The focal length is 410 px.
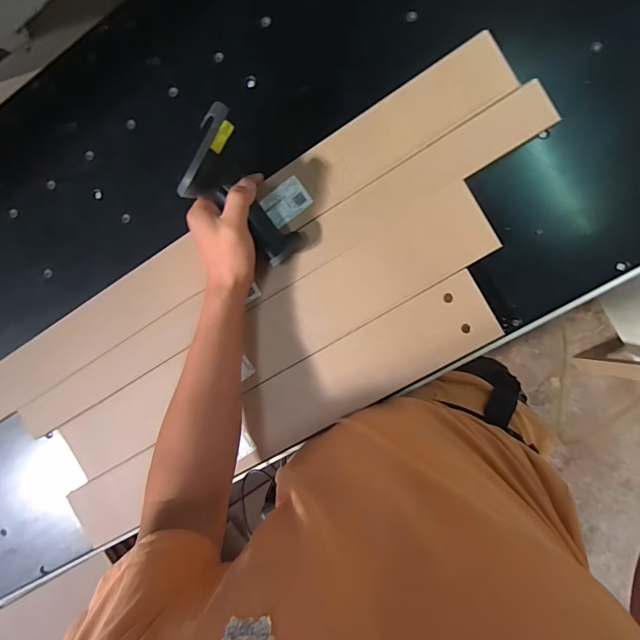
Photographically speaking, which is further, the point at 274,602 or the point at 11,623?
the point at 11,623

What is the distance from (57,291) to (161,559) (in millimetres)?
411

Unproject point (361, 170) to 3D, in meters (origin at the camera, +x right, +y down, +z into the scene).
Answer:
(0.048, -0.171, 0.464)

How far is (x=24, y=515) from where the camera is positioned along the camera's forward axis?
63.2cm

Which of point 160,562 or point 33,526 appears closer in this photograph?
point 160,562

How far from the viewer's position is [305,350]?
1.621 ft

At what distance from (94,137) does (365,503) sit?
54.5 centimetres

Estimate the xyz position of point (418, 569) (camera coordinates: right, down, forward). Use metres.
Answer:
(0.062, 0.157, 0.255)

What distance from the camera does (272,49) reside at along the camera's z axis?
0.487 m

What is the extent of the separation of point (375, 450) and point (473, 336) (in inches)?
6.87

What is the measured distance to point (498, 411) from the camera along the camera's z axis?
494mm

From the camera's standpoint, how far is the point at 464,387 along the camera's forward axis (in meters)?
0.540

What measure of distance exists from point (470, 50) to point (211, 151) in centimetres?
29.1

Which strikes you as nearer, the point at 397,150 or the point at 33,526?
the point at 397,150

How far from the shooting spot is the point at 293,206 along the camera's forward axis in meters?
0.482

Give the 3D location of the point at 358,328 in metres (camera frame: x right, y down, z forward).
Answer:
(0.045, 0.010, 0.480)

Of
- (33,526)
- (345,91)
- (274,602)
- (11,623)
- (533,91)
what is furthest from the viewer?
(11,623)

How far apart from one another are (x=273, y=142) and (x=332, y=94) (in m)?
0.095

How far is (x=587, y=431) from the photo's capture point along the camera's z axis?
1429 millimetres

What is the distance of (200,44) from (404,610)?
1.962ft

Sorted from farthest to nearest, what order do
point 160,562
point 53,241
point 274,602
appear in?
point 53,241 > point 160,562 > point 274,602

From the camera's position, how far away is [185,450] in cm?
41.9

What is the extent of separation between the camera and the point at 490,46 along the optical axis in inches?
16.88
